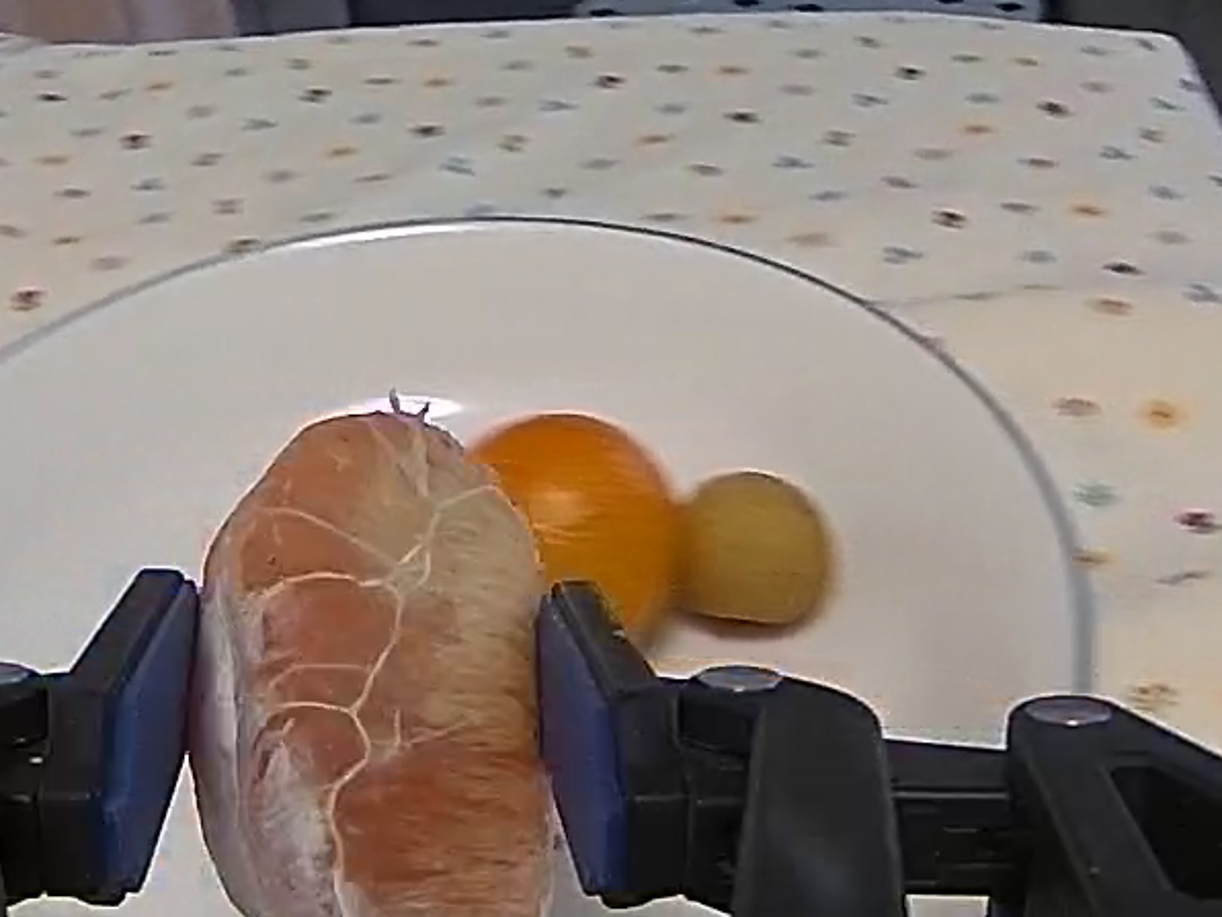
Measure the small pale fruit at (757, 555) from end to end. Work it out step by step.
Physical span ≈ 2.5 cm
Opposite edges: (757, 472), (757, 624)
Apparent span = 624 - 472 = 152 px
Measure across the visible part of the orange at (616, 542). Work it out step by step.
Physical span ≈ 3.7 cm
Opposite edges: (541, 417), (662, 618)
Apparent span = sqrt((662 - 541)^2 + (618 - 417)^2) = 235 px
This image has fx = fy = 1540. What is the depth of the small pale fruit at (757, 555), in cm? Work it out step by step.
Depth = focal length * physical span / apparent span = 1540 * 2.5 / 152 = 25.3 cm
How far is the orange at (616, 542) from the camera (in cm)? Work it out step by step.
Depth = focal length * physical span / apparent span = 1540 * 3.7 / 235 = 24.2 cm
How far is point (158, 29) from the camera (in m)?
1.404
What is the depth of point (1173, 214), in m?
0.346
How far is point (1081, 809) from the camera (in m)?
0.076
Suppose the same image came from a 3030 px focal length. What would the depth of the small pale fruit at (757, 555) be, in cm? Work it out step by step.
Depth = focal length * physical span / apparent span = 3030 * 2.5 / 152 = 49.8 cm
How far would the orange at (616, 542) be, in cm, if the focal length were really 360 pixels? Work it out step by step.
Depth = focal length * physical span / apparent span = 360 * 3.7 / 235 = 5.7 cm
